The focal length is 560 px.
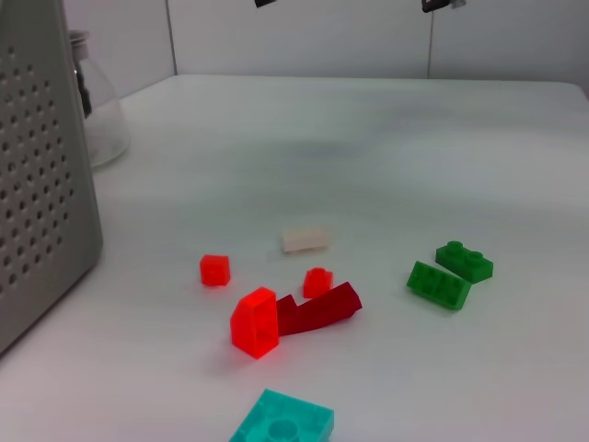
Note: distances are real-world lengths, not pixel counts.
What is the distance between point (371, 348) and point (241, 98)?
0.530 m

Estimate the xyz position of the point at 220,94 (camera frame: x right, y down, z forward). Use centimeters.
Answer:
(-9.5, -18.1, 77.9)

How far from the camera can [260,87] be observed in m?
0.810

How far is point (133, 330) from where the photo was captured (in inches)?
11.95

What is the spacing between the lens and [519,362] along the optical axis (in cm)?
27.0

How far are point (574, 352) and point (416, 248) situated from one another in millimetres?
121

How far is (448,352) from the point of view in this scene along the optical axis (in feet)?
0.911

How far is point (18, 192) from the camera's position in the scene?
0.279m

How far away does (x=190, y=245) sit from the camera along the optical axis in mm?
387

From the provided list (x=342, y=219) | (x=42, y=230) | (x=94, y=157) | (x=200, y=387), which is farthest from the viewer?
(x=94, y=157)

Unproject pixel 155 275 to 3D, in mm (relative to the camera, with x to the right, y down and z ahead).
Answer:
(-84, 32, 353)

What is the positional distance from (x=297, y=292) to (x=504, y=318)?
0.374 ft

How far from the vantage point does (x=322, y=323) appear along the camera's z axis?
0.295 metres

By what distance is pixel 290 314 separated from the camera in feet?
0.957

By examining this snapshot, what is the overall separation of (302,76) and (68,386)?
0.682 m

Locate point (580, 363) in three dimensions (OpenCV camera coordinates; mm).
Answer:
(138, 66, 268)

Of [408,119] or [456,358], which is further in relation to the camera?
[408,119]

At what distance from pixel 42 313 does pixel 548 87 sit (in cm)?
67.8

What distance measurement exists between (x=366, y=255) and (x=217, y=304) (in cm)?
10.5

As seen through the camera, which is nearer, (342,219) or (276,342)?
(276,342)

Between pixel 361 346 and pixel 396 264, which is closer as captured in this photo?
pixel 361 346

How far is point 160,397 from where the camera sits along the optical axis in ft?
0.844

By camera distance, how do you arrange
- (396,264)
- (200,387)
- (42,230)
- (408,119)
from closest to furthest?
(200,387) → (42,230) → (396,264) → (408,119)
